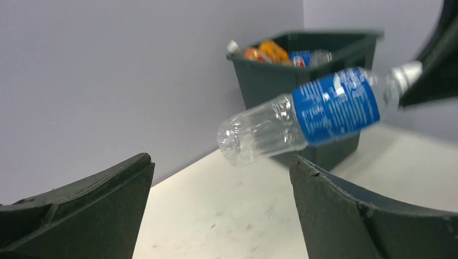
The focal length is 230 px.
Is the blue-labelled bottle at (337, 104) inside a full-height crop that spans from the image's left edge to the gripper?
no
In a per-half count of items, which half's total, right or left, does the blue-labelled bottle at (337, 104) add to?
right
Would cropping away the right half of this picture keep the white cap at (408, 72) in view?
no
